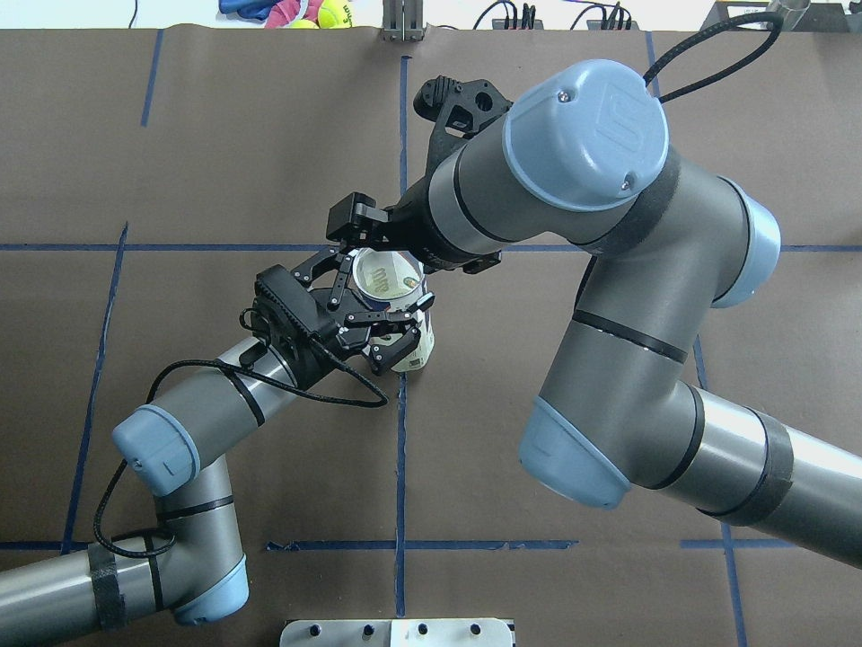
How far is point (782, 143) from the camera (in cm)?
97.1
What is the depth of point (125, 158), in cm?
94.3
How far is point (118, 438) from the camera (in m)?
0.522
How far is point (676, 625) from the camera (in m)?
0.727
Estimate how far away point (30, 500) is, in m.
0.766
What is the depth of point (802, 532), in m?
0.413
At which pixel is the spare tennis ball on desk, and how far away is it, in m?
(332, 13), 1.114 m
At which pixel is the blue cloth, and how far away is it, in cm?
(260, 10), 117.0 cm
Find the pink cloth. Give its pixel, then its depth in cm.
(283, 13), 116.1 cm
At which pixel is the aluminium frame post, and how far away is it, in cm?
(402, 20), 99.2 cm
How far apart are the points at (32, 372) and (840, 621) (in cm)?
104.2
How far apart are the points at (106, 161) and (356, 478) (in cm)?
60.6
